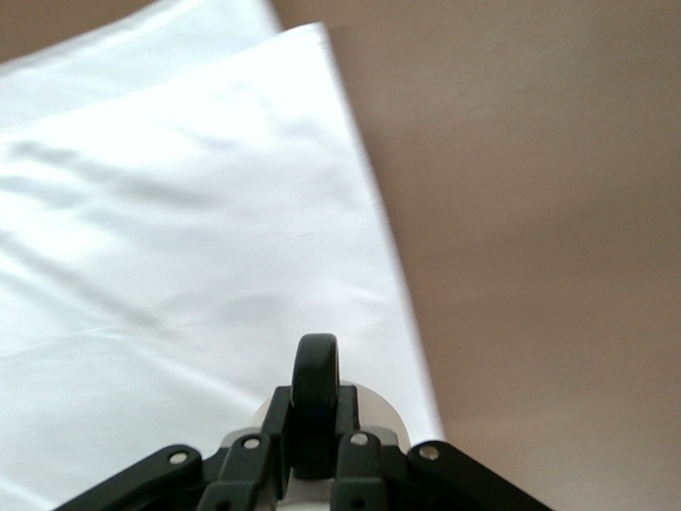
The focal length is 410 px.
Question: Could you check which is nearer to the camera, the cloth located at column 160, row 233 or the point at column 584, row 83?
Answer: the point at column 584, row 83

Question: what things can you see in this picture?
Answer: white cloth, brown surface, black gripper

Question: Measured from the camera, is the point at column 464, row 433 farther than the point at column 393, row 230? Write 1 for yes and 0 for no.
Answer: 1

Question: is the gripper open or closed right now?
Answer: the gripper looks closed.

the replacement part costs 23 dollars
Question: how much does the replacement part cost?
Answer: 23 dollars

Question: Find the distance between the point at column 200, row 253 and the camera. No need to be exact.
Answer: 11 inches

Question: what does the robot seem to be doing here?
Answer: probably handling or folding a cloth

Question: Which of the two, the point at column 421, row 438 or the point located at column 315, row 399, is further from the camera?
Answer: the point at column 421, row 438

